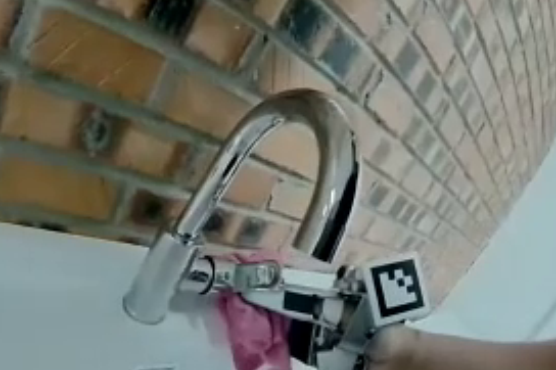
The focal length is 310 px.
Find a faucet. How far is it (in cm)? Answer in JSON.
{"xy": [338, 174], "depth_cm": 14.6}
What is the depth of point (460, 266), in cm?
103.0
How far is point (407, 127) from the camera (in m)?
0.440
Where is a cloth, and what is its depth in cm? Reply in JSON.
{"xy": [250, 332], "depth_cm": 30.9}
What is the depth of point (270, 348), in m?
0.320
